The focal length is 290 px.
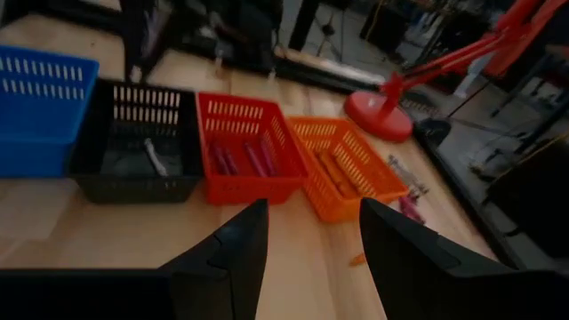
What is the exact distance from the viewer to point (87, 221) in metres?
0.250

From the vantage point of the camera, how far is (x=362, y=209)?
102 mm

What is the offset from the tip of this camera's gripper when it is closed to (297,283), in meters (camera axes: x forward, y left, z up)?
(0.165, 0.002, -0.098)

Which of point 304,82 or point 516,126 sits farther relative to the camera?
point 516,126

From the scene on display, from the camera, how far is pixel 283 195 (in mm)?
321

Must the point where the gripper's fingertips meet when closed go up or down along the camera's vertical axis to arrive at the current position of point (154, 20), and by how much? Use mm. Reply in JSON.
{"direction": "up", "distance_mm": 132}

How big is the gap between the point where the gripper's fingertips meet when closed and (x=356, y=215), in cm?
26.3

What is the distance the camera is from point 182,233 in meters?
0.272

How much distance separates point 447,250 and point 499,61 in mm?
5044

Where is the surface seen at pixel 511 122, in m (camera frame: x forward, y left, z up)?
(3.975, -3.121, 0.551)

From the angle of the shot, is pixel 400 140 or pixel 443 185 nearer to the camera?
pixel 443 185

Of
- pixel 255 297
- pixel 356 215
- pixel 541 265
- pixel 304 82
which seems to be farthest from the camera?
pixel 541 265

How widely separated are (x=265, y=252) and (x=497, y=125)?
4.575 meters

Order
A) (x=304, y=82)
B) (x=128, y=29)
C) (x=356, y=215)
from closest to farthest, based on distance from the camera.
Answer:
(x=128, y=29) < (x=356, y=215) < (x=304, y=82)

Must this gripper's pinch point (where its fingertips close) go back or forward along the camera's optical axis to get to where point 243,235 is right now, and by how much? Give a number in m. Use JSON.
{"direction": "back", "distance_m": 0.035}

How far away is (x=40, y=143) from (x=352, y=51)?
4.164m

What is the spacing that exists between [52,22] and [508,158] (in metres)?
3.488

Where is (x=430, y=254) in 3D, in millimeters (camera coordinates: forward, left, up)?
(64, -32, -21)

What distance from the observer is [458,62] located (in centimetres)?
53.3

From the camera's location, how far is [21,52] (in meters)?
0.304

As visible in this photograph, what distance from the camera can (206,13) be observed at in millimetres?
245

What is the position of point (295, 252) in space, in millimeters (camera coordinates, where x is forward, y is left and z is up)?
(299, -8, -95)

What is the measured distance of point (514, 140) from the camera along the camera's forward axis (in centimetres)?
342.1

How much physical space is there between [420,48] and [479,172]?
258.8cm

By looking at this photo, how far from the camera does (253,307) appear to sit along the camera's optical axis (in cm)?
8.3

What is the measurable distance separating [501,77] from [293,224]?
16.343 feet

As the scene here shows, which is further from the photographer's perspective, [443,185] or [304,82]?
[304,82]
